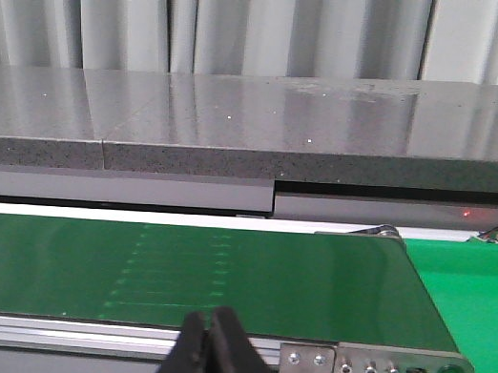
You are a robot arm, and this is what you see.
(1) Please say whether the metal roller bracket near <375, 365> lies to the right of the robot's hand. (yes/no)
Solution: yes
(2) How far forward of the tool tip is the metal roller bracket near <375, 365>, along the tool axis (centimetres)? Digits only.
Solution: 14.4
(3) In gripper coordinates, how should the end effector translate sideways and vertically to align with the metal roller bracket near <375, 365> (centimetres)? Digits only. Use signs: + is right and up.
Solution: (10.1, -11.7)
